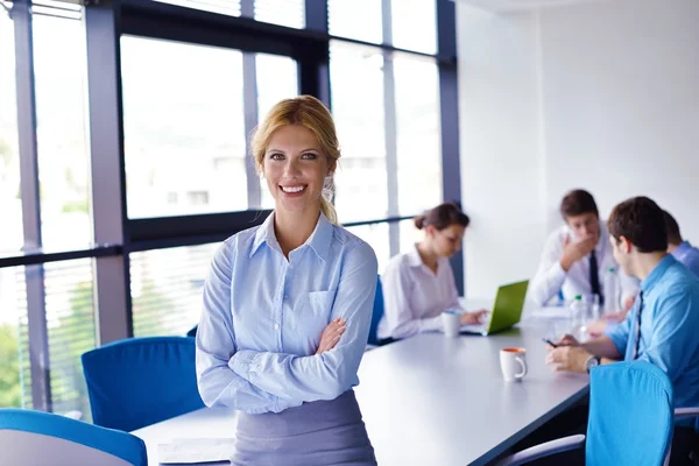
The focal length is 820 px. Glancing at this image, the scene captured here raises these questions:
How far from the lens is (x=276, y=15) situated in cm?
512

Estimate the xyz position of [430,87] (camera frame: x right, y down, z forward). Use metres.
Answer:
(0.72, -1.29, 7.33)

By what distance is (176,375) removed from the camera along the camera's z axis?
2945mm

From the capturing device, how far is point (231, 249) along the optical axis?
2090 millimetres

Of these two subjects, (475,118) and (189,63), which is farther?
(475,118)

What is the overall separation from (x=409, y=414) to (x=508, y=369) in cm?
55

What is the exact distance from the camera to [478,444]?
2.36 m

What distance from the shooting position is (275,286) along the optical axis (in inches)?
79.7

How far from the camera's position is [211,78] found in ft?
15.8

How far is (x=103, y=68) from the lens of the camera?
3.96m

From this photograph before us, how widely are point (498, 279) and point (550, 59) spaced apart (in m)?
1.92

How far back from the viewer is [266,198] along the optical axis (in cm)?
523

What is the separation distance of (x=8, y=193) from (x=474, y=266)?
4.54 metres

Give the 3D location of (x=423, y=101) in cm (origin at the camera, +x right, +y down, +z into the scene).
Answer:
(65, -115, 723)

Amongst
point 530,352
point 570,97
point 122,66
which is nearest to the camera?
point 530,352

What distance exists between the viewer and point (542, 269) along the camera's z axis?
502cm

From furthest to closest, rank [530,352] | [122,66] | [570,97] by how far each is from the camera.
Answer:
[570,97], [122,66], [530,352]

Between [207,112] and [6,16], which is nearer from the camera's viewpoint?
[6,16]

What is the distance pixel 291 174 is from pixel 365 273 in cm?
30

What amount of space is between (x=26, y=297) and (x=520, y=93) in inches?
180

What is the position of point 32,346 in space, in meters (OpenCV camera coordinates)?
(-1.47, 0.53, 3.81)

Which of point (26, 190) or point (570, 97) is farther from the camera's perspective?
point (570, 97)

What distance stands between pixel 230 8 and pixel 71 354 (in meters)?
2.12
